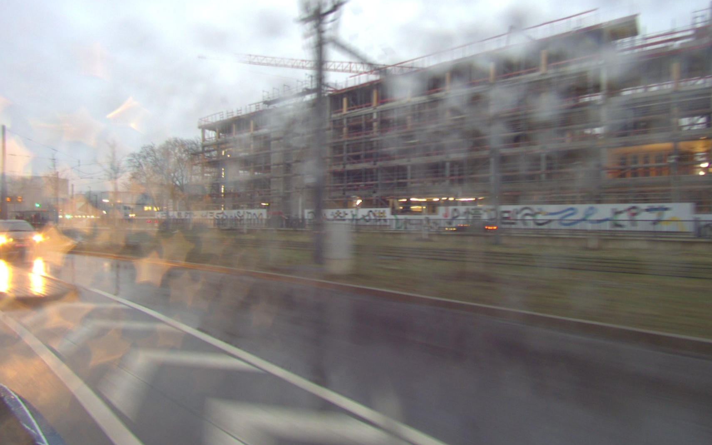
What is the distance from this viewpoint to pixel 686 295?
762 centimetres

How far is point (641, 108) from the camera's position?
39.4 metres

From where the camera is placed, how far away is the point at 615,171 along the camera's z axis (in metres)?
38.2

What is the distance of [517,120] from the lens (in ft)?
146

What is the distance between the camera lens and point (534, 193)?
41.8 meters

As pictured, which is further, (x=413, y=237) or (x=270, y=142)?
(x=270, y=142)

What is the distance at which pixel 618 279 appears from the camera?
10351mm

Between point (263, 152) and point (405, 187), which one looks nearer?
point (405, 187)

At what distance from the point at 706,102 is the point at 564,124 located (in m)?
12.4

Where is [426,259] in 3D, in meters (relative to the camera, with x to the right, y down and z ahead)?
(2.62, 1.34, 15.41)

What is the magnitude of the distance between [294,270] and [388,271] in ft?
7.73

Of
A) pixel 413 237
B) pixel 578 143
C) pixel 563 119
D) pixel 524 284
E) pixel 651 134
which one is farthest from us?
pixel 563 119

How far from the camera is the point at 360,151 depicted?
54874 millimetres

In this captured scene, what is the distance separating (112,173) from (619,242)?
2708 centimetres

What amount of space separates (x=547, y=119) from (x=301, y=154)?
35707 millimetres

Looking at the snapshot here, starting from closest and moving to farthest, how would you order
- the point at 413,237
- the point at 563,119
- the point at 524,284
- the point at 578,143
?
the point at 524,284 → the point at 413,237 → the point at 578,143 → the point at 563,119

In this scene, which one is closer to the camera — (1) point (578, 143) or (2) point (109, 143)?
(2) point (109, 143)

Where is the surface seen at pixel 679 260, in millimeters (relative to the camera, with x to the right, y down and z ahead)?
(11746, 1362, 15008)

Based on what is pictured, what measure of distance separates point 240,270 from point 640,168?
47.5 m

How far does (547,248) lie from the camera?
22151 mm

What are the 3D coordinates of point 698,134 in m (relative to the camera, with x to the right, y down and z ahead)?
(27.57, -6.85, 32.92)

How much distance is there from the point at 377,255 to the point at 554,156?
1404 inches

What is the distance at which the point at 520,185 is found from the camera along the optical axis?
143ft
